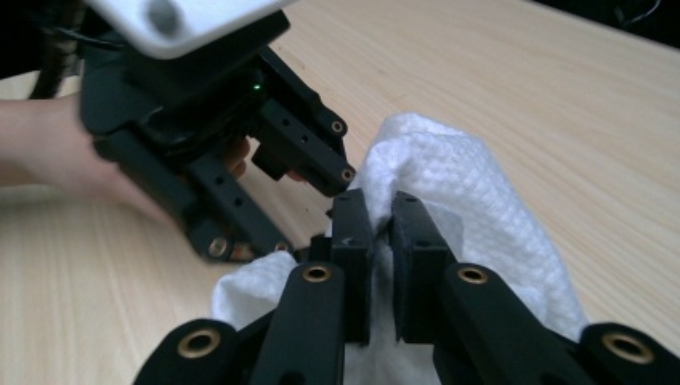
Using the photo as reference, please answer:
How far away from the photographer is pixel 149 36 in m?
0.086

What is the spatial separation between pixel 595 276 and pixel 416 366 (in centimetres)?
15.6

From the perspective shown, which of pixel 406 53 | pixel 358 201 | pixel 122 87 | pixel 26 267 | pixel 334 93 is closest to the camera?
pixel 358 201

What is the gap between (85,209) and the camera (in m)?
0.234

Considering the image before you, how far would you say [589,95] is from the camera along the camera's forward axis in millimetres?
299

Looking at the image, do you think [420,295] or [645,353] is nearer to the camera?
[645,353]

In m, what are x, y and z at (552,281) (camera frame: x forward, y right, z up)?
(0.107, 0.066, -0.027)

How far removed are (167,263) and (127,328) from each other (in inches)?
1.52

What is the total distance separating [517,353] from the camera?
1.93 inches

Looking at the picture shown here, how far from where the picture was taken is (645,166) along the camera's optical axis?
0.786ft

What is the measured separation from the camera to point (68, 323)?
0.182 m

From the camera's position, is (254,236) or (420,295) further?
(254,236)

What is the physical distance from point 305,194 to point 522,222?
0.145 metres

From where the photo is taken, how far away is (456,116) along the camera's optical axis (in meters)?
0.287

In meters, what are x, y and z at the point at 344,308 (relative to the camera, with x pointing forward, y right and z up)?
(0.061, 0.001, -0.020)

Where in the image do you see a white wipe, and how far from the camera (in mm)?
(448, 175), 124 mm

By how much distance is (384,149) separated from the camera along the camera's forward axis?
11.5 centimetres

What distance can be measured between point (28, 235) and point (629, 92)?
1.543 feet
